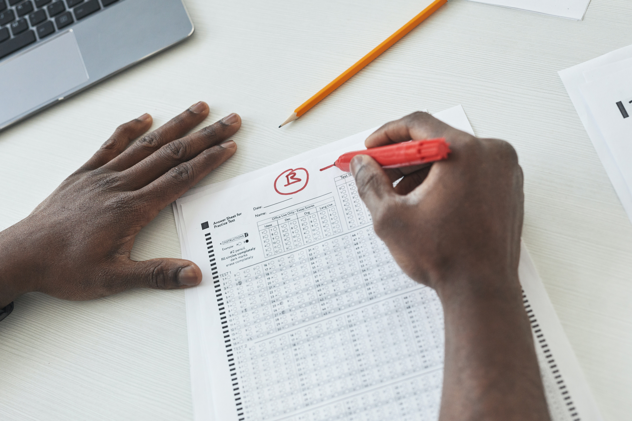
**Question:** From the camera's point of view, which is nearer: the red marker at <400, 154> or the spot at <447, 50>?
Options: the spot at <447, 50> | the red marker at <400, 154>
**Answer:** the red marker at <400, 154>

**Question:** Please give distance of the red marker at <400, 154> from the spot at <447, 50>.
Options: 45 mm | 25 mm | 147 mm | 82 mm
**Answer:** 147 mm

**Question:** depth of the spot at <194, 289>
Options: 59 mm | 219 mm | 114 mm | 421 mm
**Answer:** 421 mm

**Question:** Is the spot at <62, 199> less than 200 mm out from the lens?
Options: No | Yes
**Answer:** No

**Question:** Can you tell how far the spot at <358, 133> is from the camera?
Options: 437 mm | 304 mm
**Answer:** 437 mm

